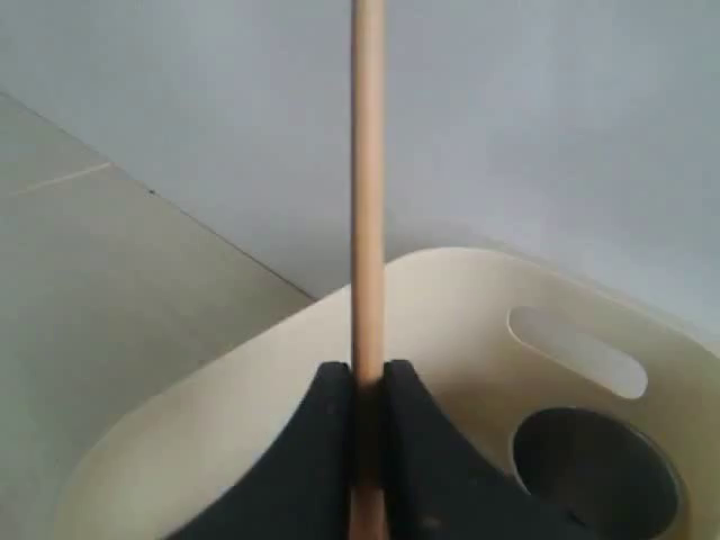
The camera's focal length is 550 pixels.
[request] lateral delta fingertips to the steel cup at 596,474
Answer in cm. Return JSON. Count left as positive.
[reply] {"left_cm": -11.6}
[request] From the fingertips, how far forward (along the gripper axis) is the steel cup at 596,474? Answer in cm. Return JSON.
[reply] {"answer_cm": 11.5}
